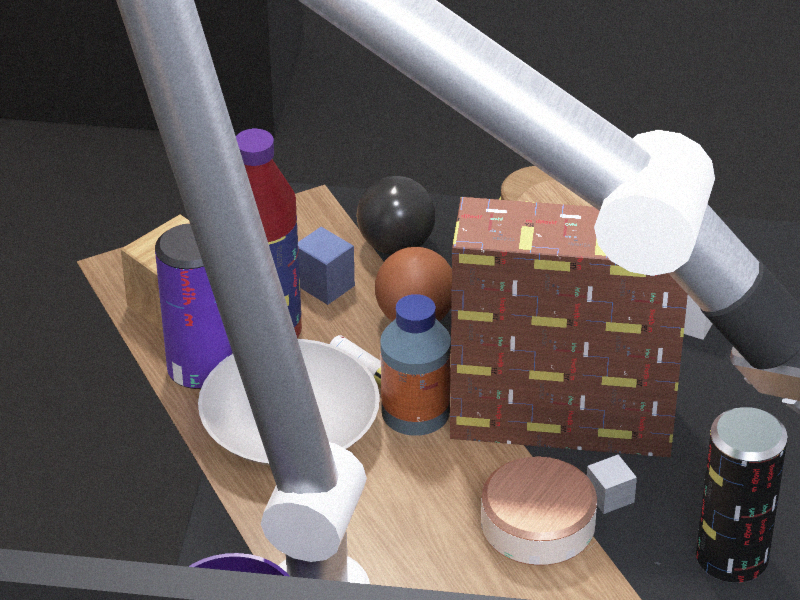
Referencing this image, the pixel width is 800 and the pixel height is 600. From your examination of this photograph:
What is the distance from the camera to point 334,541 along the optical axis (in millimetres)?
1493

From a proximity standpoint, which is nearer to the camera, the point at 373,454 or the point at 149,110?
the point at 373,454

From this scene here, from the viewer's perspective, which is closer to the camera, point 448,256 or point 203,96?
point 203,96

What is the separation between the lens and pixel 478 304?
5.372ft

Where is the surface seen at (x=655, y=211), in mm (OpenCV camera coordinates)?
(139, -48, 1212)

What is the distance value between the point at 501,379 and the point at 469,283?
0.097 metres

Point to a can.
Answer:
(740, 494)

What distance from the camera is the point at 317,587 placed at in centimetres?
105.2

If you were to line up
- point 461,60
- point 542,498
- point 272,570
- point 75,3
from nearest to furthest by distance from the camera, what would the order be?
1. point 461,60
2. point 272,570
3. point 542,498
4. point 75,3

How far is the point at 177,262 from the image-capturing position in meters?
1.690

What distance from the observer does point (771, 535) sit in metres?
1.604

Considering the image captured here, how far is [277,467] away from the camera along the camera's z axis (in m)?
1.476

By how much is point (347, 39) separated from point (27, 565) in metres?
2.410

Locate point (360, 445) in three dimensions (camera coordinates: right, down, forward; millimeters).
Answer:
(-31, 113, 1729)

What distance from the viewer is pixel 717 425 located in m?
1.554

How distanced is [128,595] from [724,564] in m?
0.664

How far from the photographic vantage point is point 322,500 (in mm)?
1485

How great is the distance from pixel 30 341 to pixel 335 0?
1765 millimetres
